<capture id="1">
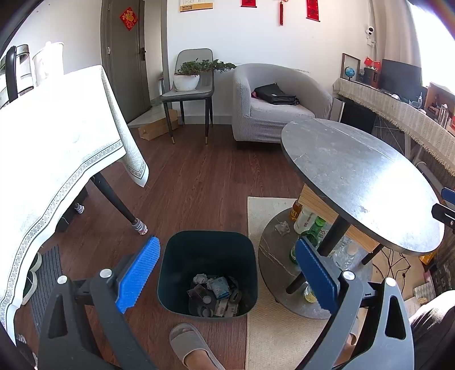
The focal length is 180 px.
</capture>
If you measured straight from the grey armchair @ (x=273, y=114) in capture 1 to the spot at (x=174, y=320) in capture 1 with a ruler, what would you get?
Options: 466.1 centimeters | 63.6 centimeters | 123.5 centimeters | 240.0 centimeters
123.5 centimeters

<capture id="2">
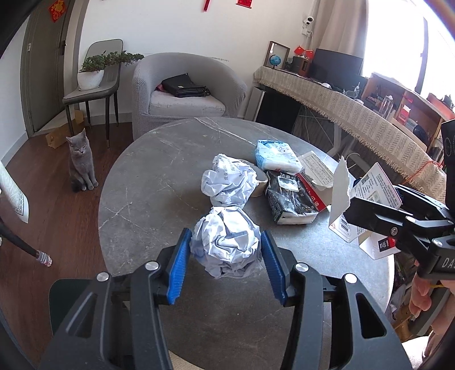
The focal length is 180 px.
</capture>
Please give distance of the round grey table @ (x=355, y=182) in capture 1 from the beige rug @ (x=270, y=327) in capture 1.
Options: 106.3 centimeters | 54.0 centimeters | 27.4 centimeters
54.0 centimeters

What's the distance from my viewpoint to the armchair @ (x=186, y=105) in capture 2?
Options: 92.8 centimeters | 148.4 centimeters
92.8 centimeters

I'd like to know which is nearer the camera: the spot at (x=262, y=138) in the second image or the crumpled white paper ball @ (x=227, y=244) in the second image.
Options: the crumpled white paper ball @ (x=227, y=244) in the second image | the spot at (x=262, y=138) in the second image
the crumpled white paper ball @ (x=227, y=244) in the second image

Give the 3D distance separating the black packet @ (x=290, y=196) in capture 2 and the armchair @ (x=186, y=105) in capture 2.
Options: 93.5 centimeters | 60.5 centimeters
93.5 centimeters

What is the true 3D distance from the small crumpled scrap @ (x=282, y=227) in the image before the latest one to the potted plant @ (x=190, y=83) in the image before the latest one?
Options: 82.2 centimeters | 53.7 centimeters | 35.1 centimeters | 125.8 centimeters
125.8 centimeters

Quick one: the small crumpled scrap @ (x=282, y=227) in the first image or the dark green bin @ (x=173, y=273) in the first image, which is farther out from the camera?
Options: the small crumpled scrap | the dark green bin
the small crumpled scrap

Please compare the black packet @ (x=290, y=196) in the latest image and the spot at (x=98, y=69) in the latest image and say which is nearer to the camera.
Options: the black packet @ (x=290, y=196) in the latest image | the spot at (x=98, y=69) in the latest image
the black packet @ (x=290, y=196) in the latest image

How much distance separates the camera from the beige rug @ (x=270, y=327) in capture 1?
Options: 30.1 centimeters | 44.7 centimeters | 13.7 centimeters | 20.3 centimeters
44.7 centimeters

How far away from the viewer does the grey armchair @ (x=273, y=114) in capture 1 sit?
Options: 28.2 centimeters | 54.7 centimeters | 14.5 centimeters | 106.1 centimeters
106.1 centimeters

